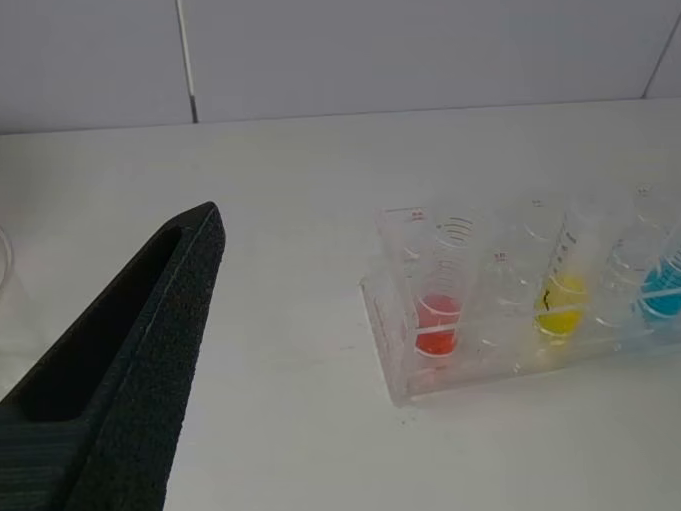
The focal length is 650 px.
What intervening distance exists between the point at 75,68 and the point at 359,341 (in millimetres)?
271

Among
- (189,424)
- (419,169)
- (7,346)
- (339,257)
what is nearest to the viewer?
(7,346)

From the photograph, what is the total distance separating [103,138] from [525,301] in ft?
1.079

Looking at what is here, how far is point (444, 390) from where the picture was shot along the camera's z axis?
37.9 centimetres

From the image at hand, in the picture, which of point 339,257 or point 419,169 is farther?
point 419,169

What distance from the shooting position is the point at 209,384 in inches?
14.93

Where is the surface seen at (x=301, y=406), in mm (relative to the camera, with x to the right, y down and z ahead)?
(-20, 85, 372)

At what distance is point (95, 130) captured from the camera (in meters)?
0.507

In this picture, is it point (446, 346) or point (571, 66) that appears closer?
point (446, 346)

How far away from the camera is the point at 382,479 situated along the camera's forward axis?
344mm

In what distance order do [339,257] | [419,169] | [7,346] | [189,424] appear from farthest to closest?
[419,169] > [339,257] > [189,424] > [7,346]

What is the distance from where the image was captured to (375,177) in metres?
0.491

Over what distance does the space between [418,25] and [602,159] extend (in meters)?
0.190

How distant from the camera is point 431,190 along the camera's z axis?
1.593 feet

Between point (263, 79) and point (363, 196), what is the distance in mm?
117

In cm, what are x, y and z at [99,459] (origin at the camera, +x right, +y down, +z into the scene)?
(-2.7, 2.3, 7.7)

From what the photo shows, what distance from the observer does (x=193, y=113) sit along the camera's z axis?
51.2 cm

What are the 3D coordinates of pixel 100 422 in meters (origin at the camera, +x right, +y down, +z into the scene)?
(-0.027, 0.019, 0.078)

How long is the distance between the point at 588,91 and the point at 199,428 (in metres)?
0.436

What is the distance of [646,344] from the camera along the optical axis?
0.404 m

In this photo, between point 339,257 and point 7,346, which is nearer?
point 7,346

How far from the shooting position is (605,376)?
389 mm

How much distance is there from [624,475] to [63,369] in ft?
1.125
